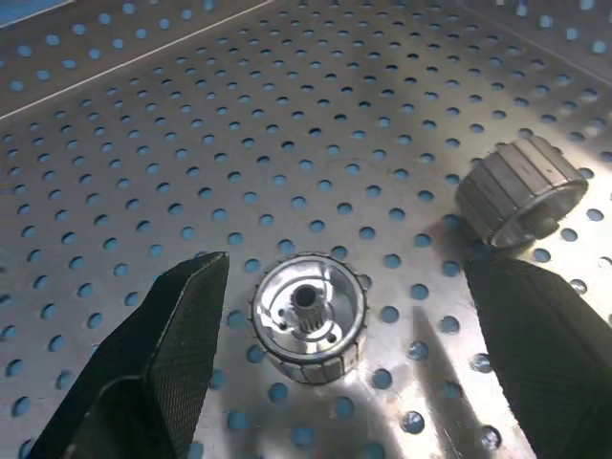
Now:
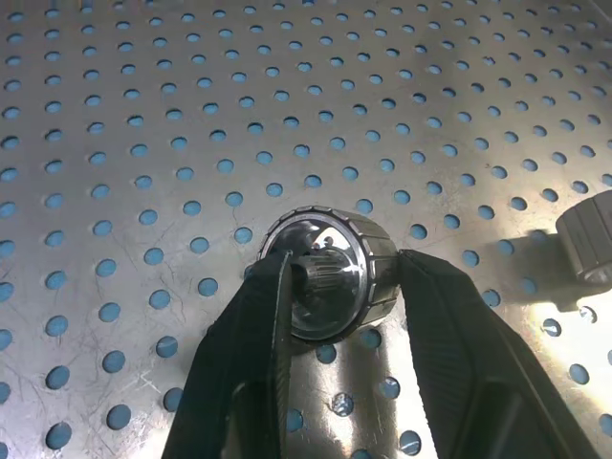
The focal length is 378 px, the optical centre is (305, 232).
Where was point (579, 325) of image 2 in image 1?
hidden
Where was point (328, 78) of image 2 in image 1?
[229, 143]
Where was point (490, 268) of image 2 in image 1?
[412, 264]
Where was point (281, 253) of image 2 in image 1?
on the gripper
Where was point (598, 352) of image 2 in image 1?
hidden
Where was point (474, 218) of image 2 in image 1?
[387, 223]
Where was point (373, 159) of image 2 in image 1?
[283, 200]
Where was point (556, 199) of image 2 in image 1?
[458, 181]
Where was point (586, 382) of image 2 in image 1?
hidden
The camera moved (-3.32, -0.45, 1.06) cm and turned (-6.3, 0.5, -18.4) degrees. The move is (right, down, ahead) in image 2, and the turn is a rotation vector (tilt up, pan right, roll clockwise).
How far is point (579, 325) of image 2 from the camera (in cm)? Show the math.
Same point in image 1: hidden, so can't triangulate
Estimated depth ≈ 13.9 cm
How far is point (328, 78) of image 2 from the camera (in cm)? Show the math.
Same point in image 1: (229, 143)
Lens distortion: small
Without the rotation = (229, 143) rotated by (6.3, -0.5, 18.4) degrees = (263, 77)
Disparity in x = 263 − 328 = -65 px
Pixels from centre = 263 − 305 = -42 px
Depth = (focal length × move right − pixels from centre × move ahead) / disparity = (378 × (-3.32) − (-42) × 1.06) / (-65) = (-1254.96 − (-44.52)) / (-65) = -1210.44 / (-65) = 18.6 cm
